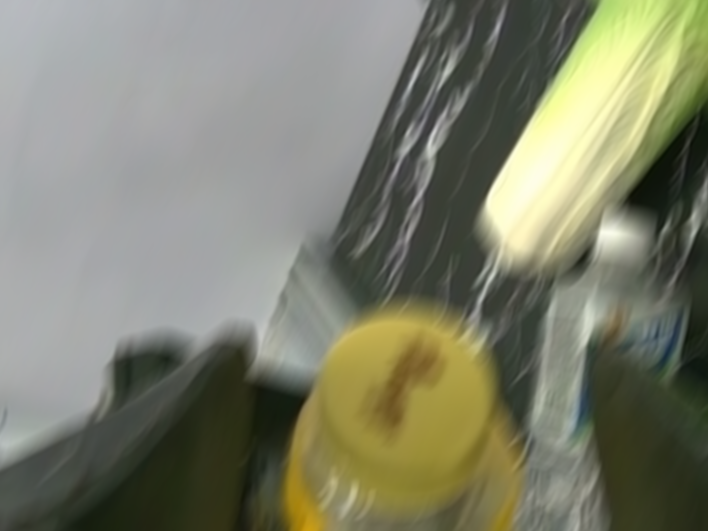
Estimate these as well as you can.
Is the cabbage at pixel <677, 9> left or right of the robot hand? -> Right.
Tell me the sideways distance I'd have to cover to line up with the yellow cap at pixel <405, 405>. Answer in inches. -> Left: 0.1 inches.
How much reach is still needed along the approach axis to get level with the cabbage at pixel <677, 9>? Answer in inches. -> 10.9 inches.
